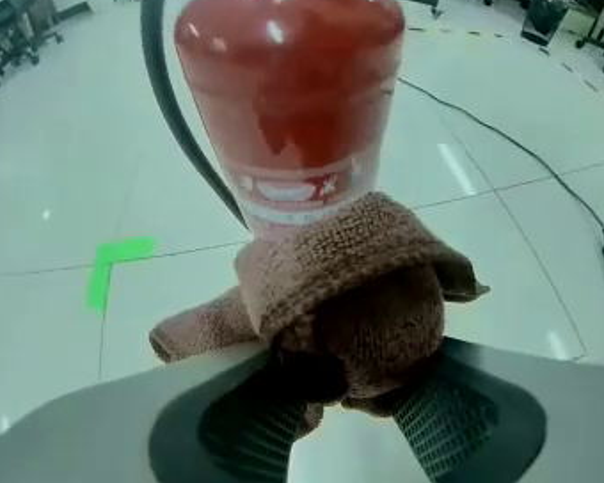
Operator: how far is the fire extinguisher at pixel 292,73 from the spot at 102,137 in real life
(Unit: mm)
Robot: The vector from the spot at 102,137 to the fire extinguisher at pixel 292,73 has a length of 865 mm.
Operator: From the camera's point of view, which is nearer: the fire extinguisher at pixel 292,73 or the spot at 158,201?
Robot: Out of the fire extinguisher at pixel 292,73 and the spot at 158,201, closest to the camera is the fire extinguisher at pixel 292,73.
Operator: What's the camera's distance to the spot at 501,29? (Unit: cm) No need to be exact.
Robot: The spot at 501,29 lies at roughly 99 cm from the camera.
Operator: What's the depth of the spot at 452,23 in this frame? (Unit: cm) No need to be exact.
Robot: The distance between the lens and the spot at 452,23 is 99 cm.
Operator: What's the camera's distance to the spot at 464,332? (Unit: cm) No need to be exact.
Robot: The distance between the lens and the spot at 464,332 is 38 cm.
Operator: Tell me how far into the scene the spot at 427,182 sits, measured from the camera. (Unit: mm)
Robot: Measured from the camera, the spot at 427,182 is 521 mm away.
